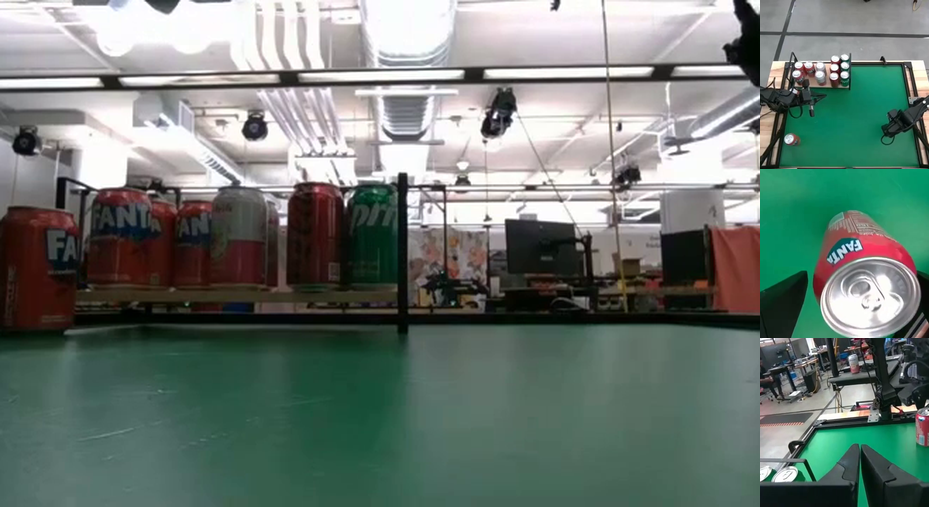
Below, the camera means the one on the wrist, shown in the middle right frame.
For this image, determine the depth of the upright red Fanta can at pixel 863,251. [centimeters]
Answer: around 7.9 cm
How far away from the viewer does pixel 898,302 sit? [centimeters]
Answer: around 8.9 cm
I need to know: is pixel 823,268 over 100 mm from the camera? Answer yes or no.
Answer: no
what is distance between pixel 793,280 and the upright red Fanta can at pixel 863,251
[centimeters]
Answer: around 4.3 cm
